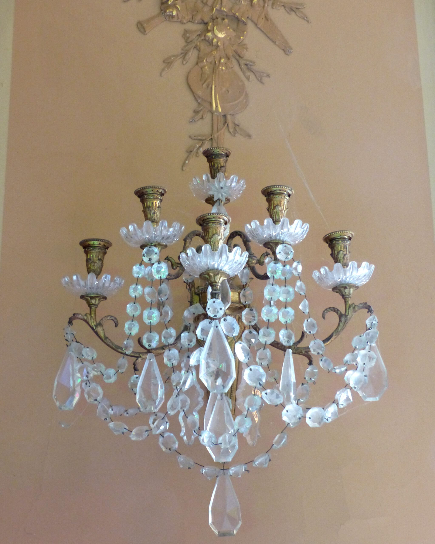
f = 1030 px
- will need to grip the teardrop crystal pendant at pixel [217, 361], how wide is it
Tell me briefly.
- Probably around 0.04 m.
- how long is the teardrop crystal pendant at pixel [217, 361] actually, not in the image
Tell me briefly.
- Probably 0.09 m.
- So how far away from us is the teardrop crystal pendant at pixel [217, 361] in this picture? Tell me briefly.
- Close to 1.32 m.
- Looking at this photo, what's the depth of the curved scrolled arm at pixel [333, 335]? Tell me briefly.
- It's roughly 1.51 m from the lens.
